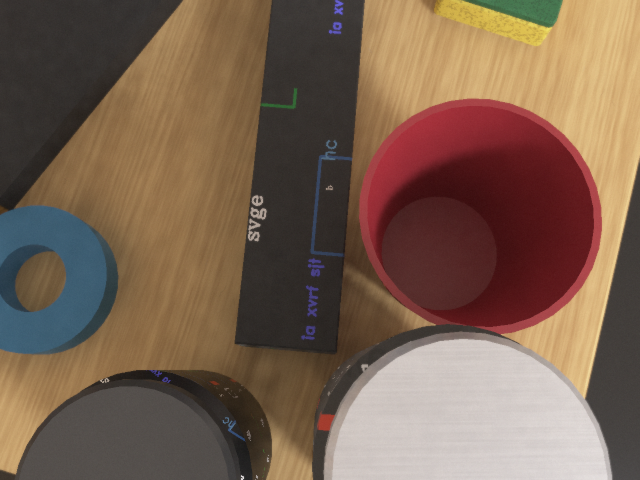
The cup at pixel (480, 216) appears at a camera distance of 13.3 inches.
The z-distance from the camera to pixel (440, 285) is 13.0 inches.
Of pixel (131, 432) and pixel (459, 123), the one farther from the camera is pixel (459, 123).
